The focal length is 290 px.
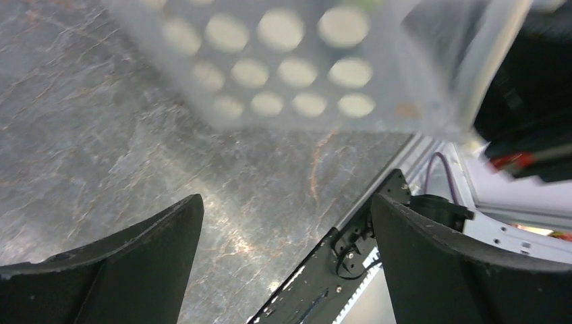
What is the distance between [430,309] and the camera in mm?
87

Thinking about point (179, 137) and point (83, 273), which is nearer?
point (83, 273)

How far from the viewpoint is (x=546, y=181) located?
0.441ft

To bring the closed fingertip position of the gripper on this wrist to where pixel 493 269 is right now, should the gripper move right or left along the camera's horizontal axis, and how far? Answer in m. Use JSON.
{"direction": "right", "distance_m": 0.044}

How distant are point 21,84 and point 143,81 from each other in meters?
0.095

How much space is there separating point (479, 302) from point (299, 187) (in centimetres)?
34.9

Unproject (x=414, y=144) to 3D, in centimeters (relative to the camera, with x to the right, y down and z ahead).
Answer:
(24.0, -3.5, 56.5)

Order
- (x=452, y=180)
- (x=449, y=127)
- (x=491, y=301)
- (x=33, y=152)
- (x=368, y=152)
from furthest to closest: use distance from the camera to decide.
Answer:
(x=452, y=180)
(x=368, y=152)
(x=33, y=152)
(x=449, y=127)
(x=491, y=301)

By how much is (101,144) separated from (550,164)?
335 mm

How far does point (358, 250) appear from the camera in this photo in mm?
463

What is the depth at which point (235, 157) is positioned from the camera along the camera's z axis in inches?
14.07

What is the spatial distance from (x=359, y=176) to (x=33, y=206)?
40.7cm

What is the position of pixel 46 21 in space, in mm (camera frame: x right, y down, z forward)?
(-216, -124, 255)

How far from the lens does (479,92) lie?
0.144 metres

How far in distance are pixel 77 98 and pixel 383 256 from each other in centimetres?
29.5

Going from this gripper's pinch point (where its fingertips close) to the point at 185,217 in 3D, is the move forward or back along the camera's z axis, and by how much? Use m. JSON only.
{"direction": "back", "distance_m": 0.028}

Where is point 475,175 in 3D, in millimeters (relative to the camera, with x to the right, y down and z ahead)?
(422, 28, 662)

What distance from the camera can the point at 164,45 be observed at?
1.018 feet

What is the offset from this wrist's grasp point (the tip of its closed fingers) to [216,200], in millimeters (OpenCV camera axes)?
(-86, 26, 196)

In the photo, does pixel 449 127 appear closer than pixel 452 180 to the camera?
Yes

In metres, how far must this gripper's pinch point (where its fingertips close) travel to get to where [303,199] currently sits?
0.270

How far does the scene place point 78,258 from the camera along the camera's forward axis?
0.231 feet

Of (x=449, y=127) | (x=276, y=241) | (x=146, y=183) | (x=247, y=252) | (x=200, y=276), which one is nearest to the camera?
(x=449, y=127)

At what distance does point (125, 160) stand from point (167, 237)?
225 mm

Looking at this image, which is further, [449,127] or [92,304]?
[449,127]

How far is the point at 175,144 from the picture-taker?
318 mm

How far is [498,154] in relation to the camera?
14.3cm
